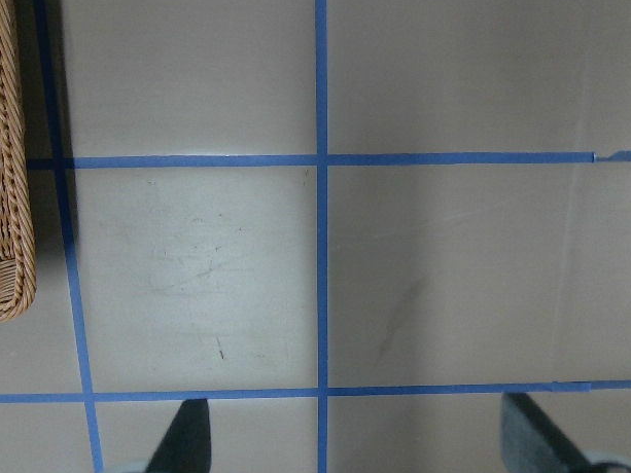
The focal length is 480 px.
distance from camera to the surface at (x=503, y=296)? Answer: about 0.469 meters
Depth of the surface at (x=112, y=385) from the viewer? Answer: about 0.482 meters
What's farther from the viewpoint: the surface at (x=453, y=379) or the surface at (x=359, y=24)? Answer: the surface at (x=453, y=379)
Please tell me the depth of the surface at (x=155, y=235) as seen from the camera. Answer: about 0.446 meters
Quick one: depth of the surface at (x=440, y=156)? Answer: about 0.433 meters
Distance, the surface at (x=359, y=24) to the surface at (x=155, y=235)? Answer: about 0.263 meters
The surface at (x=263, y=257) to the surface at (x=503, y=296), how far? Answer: about 0.239 meters
